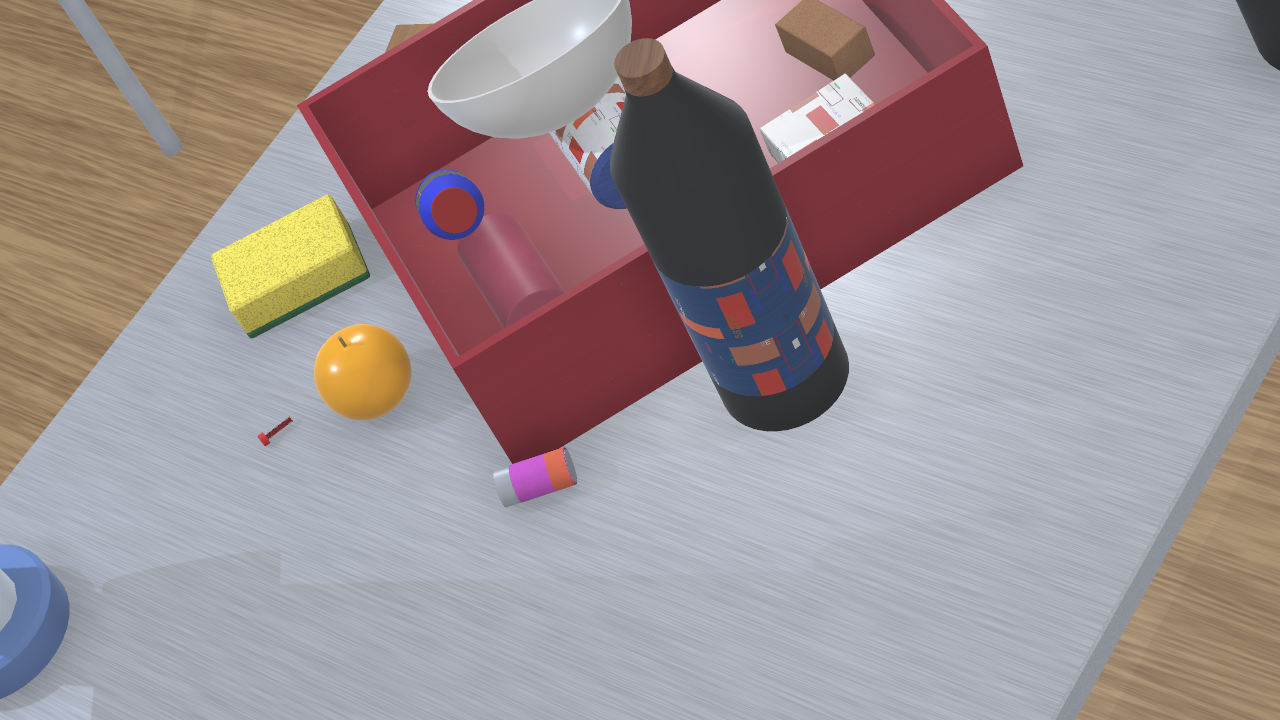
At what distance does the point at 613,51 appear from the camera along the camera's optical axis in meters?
1.679

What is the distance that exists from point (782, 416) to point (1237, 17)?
1.410 feet

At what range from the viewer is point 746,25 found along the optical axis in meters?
1.850

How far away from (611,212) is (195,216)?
1678mm

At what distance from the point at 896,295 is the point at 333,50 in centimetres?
194.6

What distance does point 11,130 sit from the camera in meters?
3.585

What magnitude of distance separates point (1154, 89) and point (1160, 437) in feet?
0.943

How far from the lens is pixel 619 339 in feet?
5.334

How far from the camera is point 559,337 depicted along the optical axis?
1.600m

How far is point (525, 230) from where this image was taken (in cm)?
179.5

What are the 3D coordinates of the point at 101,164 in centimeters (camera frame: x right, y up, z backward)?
(-75.1, 27.3, -347.7)

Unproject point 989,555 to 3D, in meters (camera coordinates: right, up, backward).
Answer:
(0.212, -0.119, -1.513)

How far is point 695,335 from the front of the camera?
156.4 centimetres

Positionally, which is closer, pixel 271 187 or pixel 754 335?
pixel 754 335

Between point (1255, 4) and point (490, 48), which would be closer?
point (1255, 4)

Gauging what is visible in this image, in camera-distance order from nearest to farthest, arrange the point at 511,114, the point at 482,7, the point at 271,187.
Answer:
the point at 511,114, the point at 482,7, the point at 271,187

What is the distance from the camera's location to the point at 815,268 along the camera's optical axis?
5.459 feet
